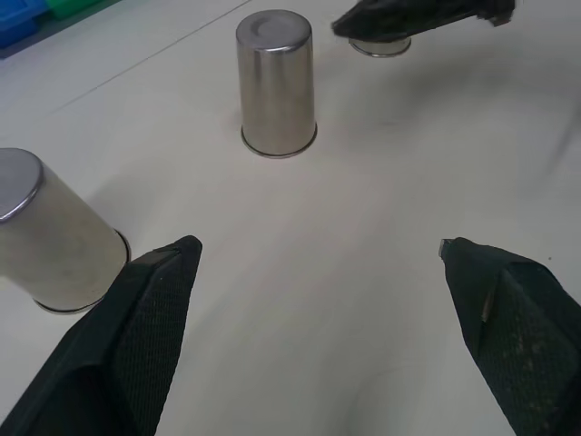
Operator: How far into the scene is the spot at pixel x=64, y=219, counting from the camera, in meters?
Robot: 0.169 meters
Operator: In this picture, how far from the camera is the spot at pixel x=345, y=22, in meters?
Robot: 0.187 meters
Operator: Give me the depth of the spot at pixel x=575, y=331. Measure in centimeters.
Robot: 5.8 centimeters
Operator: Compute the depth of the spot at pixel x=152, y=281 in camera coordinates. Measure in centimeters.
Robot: 7.1 centimeters
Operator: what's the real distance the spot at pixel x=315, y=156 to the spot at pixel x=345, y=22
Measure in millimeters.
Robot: 97 millimeters
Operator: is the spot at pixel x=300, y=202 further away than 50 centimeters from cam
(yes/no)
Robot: no
